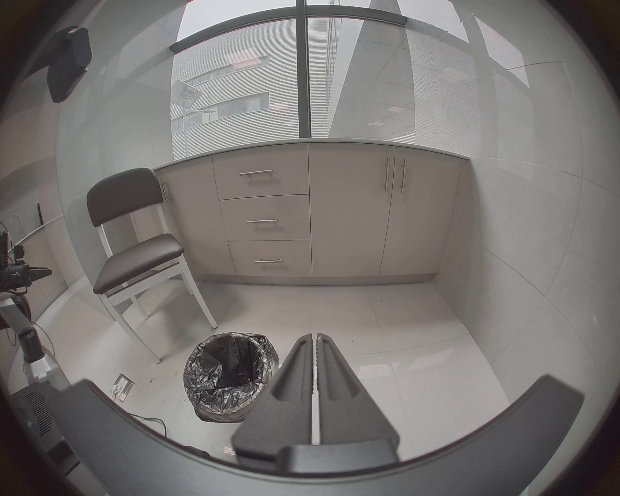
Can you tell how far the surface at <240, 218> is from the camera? 79 cm
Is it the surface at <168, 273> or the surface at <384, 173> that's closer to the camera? the surface at <168, 273>
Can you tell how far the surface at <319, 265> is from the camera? 88 cm
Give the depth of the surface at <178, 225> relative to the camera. 82 cm
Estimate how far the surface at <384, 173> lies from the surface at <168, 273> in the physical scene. 96 cm
